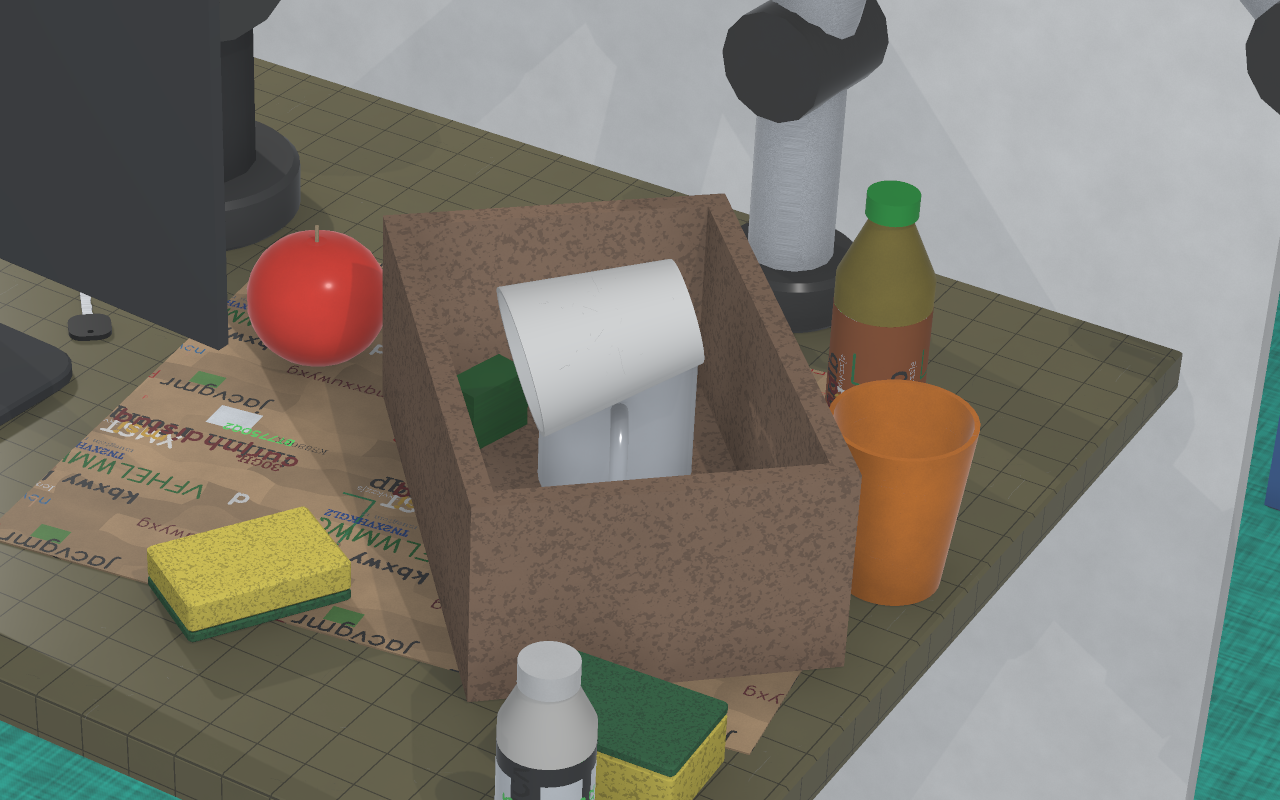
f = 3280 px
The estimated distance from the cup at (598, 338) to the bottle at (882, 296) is 18 cm.
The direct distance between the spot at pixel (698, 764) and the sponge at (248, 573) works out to 27 cm.
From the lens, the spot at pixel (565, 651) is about 153 cm away.
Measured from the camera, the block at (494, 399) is 187 cm away.
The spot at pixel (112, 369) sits 194 cm from the camera.
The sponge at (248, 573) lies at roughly 172 cm from the camera.
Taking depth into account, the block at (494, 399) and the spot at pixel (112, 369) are 24 cm apart.
